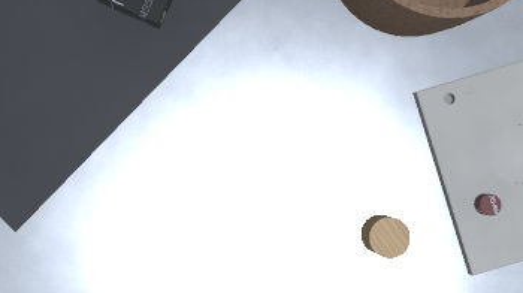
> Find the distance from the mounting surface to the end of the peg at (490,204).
roughly 15 mm
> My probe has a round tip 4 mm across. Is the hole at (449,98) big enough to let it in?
yes
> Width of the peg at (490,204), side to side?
roughly 12 mm
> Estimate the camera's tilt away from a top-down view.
roughly 3°
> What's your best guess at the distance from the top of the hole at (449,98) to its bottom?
roughly 9 mm
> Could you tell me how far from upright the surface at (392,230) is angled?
roughly 90°
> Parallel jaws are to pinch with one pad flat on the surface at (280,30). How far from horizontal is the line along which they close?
roughly 90°
